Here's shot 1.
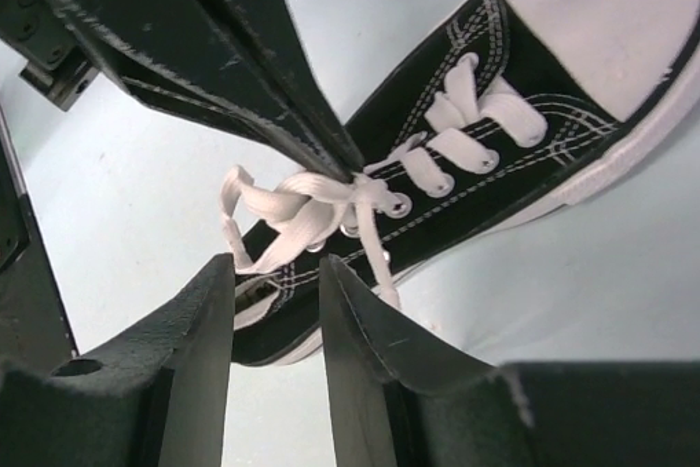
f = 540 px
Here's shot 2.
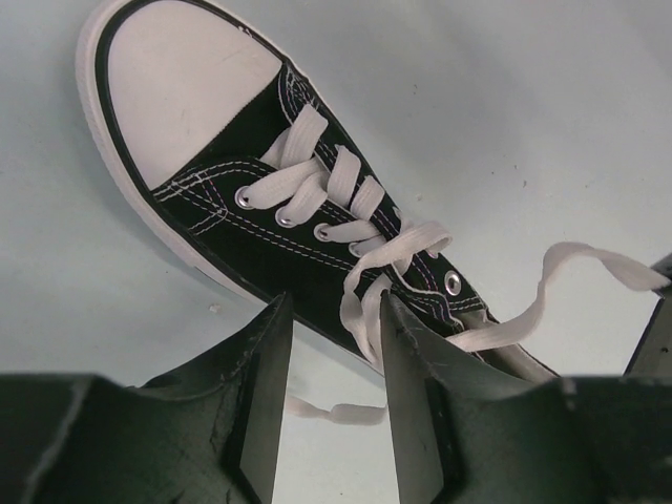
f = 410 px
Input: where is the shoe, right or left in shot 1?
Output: right
